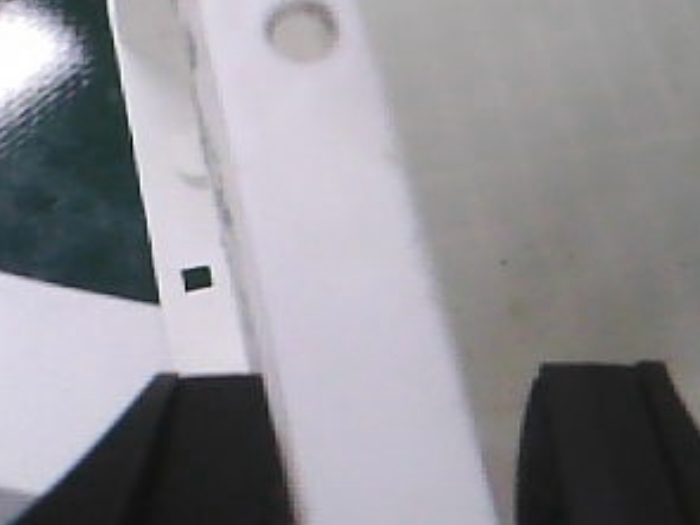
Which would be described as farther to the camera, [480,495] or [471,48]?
[471,48]

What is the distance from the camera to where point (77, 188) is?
406 mm

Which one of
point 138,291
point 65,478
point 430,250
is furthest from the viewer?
point 138,291

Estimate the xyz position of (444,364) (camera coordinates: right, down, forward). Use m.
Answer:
(0.008, 0.009, 0.101)

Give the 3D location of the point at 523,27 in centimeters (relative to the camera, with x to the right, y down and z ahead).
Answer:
(5.4, -7.4, 36.1)

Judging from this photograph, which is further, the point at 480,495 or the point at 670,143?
the point at 670,143

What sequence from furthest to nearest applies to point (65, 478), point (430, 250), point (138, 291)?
point (138, 291) → point (430, 250) → point (65, 478)

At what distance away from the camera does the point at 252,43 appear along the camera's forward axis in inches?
4.27

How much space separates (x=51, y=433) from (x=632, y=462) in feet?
0.927

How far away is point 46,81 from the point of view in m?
0.419

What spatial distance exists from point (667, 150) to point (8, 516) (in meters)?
0.225

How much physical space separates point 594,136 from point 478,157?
0.136 ft

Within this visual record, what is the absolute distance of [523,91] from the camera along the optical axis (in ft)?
1.168

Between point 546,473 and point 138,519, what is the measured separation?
0.106ft

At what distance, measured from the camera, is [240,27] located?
10.9 centimetres

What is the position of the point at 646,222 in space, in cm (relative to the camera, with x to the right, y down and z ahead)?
(9.1, -1.2, 35.7)

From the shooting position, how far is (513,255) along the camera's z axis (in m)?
0.345

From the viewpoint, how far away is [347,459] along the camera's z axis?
0.097 metres

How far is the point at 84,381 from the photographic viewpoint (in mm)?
358

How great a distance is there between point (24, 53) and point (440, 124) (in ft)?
0.556

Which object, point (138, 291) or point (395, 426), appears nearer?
point (395, 426)

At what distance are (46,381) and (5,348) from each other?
0.055 feet

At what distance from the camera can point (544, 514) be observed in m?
0.096
